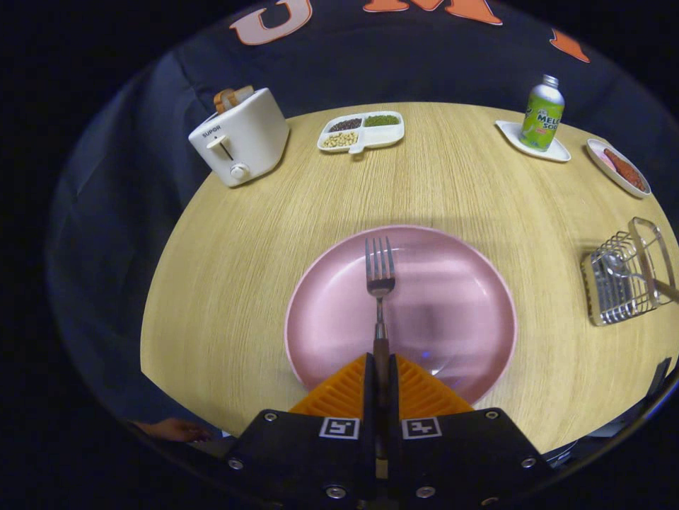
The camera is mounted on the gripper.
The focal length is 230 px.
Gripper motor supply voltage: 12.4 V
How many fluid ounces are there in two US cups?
16 US fluid ounces.
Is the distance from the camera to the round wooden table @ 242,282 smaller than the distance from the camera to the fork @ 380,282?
nope
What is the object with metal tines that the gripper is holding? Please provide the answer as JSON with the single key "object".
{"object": "fork"}
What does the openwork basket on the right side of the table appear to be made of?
The basket appears to be made of metal wire.
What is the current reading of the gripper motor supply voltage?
The gripper motor supply voltage reads 12.4 V.
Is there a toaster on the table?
Yes, there is.
